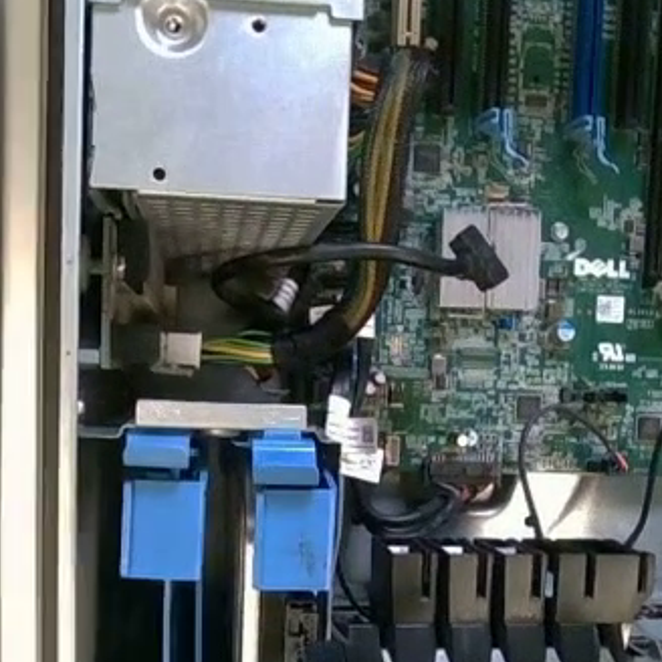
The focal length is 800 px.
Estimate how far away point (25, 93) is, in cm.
34.2
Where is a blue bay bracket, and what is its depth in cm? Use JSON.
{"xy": [293, 485], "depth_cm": 20.9}
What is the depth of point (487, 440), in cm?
36.0
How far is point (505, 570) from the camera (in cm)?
28.5
